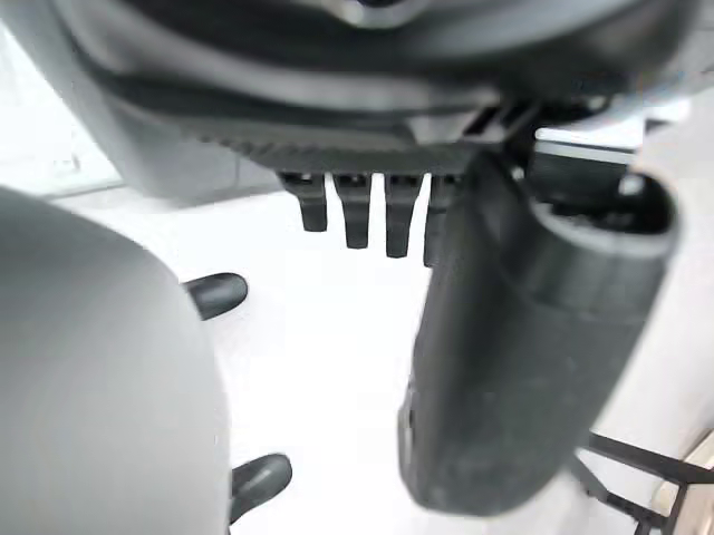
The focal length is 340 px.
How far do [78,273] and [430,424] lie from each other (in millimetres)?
189

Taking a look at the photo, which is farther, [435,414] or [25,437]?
[25,437]

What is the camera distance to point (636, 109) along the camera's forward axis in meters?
0.050

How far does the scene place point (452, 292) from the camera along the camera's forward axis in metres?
0.065

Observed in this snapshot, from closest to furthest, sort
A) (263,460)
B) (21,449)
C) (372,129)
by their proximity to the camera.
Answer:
(372,129)
(21,449)
(263,460)

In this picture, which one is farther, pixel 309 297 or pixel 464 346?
pixel 309 297

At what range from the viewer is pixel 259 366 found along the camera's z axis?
1.996 feet

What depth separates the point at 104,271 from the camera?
17.8 centimetres

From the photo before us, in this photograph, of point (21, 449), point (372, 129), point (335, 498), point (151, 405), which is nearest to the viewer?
point (372, 129)

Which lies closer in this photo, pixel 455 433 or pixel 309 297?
pixel 455 433

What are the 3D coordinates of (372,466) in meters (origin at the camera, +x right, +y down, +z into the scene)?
(-0.005, 0.400, 0.711)

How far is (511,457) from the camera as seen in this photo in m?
0.068

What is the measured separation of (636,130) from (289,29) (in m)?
0.052

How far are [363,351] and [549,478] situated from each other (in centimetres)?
61.8

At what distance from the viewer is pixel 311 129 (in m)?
0.060

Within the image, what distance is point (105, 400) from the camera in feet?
0.458

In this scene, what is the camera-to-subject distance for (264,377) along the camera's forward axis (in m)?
0.611

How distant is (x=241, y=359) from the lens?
0.596 meters

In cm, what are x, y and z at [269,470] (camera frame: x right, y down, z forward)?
(-15.7, 28.8, 49.9)

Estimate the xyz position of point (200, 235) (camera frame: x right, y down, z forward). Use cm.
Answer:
(-28.7, -7.0, 55.4)

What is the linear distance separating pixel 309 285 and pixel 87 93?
463 millimetres

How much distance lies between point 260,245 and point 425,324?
56.4 centimetres

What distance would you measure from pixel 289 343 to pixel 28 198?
462 millimetres
